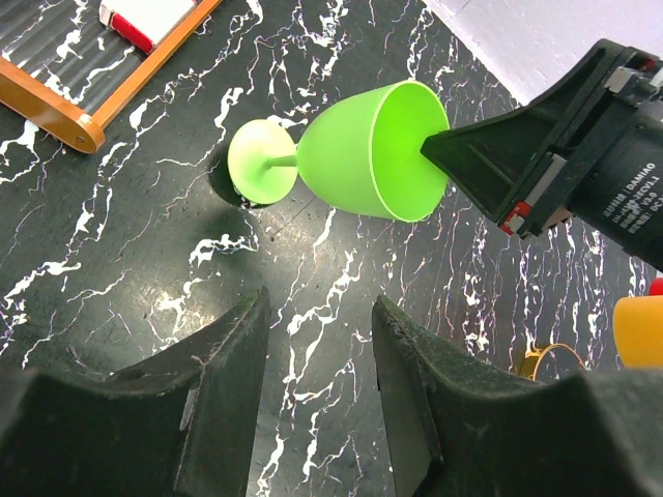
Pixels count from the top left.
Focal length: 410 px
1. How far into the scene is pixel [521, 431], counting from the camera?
About 1.7 inches from the camera.
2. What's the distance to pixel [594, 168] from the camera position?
7.5 inches.
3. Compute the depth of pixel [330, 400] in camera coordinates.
It's 15.0 inches away.
